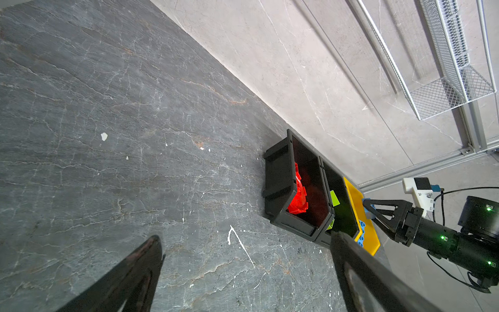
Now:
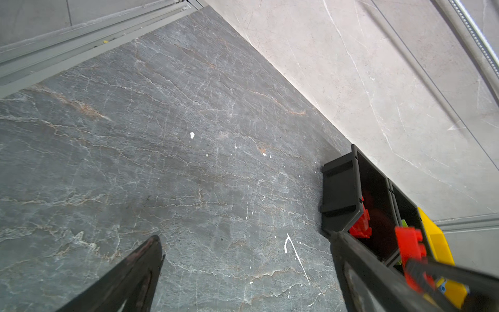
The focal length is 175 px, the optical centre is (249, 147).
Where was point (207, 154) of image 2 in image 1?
[128, 157]
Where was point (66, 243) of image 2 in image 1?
out of view
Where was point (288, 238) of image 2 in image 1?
[231, 229]
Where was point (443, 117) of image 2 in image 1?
[358, 99]
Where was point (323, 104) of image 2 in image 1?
[264, 91]
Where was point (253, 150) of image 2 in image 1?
[189, 146]
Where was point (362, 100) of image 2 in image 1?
[296, 86]
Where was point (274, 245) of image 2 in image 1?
[216, 240]
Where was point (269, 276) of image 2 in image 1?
[211, 273]
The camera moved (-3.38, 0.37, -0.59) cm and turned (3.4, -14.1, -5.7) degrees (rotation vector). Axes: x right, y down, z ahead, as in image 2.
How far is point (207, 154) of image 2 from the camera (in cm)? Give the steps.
In image 1: (128, 157)
Lens distortion: small
Without the rotation = (128, 157) rotated by (-3.4, 14.1, 5.7) degrees = (182, 157)
Parallax in x = 182 - 207 = -25 px
Pixels from centre = 182 - 249 = -67 px
Depth = (focal length * move right - pixels from centre * move ahead) / parallax = (175 * (-3.38) - (-67) * (-0.59)) / (-25) = (-591.5 - 39.53) / (-25) = -631.03 / (-25) = 25.2 cm
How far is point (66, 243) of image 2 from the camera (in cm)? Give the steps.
In image 1: out of view, so can't triangulate
Estimated depth: about 14.4 cm
